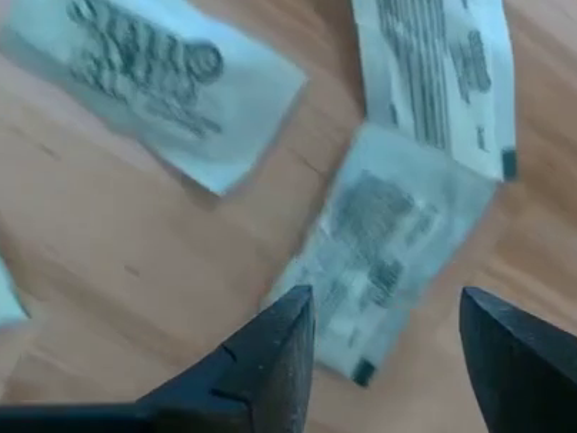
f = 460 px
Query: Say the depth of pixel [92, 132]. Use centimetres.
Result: Pixel [92, 132] sits about 11.9 centimetres away.
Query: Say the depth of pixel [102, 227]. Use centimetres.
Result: Pixel [102, 227] sits about 12.4 centimetres away.
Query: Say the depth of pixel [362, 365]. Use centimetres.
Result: Pixel [362, 365] sits about 12.3 centimetres away.
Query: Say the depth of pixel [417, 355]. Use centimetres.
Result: Pixel [417, 355] sits about 12.2 centimetres away.
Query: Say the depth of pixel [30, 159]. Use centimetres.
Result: Pixel [30, 159] sits about 12.2 centimetres away.
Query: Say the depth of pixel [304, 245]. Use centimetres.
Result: Pixel [304, 245] sits about 11.8 centimetres away.
